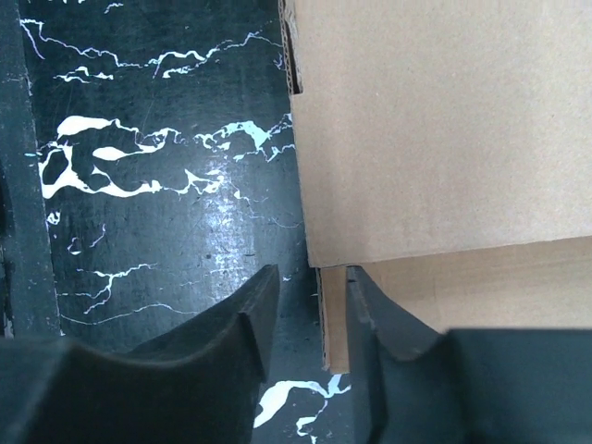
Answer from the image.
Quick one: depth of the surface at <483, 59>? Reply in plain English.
Maybe 13.0cm.
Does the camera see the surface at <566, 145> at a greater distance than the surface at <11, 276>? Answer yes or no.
no
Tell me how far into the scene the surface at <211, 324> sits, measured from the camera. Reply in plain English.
Approximately 9.0cm.
